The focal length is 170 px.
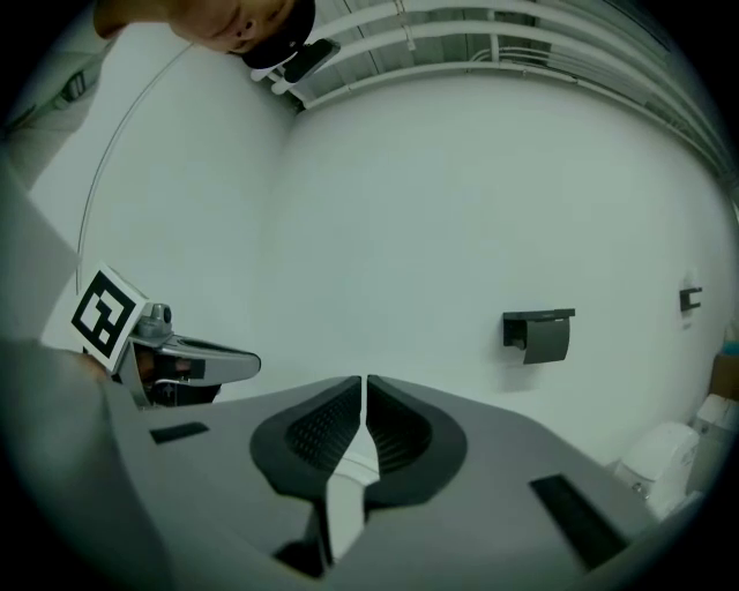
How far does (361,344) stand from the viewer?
1.868 ft

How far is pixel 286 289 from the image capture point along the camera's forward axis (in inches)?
28.13

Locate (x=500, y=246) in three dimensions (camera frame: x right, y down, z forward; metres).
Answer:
(0.404, -0.140, 0.452)

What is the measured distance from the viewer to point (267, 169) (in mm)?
852

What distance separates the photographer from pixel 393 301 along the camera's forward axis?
1.806ft

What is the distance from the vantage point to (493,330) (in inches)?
17.15

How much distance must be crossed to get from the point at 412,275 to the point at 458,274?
0.142 meters

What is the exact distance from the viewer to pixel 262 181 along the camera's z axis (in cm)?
83.3

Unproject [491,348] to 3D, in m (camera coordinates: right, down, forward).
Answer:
(0.354, 0.162, 0.432)

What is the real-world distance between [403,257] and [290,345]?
0.564 m

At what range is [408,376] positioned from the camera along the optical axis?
50.5 cm

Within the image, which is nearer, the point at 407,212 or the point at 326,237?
the point at 407,212

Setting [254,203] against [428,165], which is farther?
[254,203]

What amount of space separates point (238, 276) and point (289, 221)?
1.199 feet

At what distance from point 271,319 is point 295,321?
146 millimetres

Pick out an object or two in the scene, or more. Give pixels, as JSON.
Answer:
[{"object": "black paper holder", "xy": [539, 333]}]

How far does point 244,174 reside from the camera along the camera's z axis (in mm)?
710

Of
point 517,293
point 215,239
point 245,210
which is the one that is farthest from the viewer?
point 245,210
